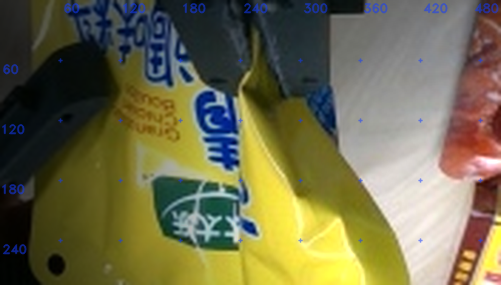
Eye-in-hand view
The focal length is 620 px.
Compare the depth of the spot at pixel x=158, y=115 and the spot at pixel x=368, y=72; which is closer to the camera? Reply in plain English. That's the spot at pixel x=158, y=115.
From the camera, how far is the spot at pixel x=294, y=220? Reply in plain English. About 10.0 centimeters from the camera.
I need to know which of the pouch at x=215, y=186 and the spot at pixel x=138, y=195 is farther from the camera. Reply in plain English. The spot at pixel x=138, y=195 is further.
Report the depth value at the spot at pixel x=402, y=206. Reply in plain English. 31.4 centimeters from the camera.
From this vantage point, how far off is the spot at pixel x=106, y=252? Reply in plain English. Its depth is about 18.0 centimeters.
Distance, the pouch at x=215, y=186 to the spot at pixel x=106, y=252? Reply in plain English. It's about 5.8 centimeters.
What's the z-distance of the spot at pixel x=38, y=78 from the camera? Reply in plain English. Maybe 17.0 centimeters.
